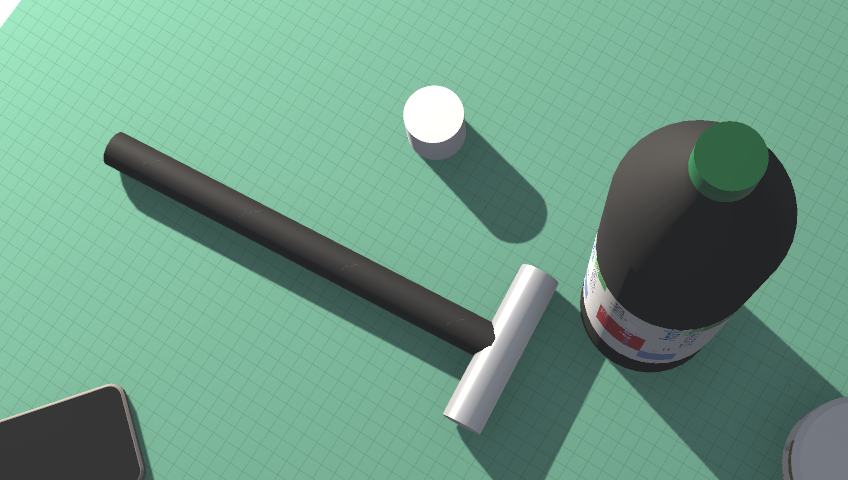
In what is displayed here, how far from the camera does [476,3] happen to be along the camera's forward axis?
85.7 centimetres

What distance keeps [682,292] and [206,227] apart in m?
0.38

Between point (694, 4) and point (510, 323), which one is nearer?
point (510, 323)

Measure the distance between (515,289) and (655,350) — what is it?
11.3 centimetres

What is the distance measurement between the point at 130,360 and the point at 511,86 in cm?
31.8

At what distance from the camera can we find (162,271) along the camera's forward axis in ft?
2.70

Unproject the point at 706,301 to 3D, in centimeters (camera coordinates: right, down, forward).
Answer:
(13.0, 2.8, 56.2)

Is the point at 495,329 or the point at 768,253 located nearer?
the point at 768,253

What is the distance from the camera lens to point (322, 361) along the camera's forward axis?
801 mm

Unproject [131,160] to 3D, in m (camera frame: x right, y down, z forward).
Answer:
(-0.197, -0.053, 0.818)

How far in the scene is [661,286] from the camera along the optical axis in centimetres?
56.1

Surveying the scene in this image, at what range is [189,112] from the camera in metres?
0.85

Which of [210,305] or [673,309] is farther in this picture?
[210,305]

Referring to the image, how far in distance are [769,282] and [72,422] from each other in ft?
1.52

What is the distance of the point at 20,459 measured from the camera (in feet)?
2.59

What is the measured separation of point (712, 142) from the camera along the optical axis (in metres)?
0.50

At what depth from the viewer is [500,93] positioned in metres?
0.84

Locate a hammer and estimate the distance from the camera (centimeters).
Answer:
(362, 276), 78.7 centimeters
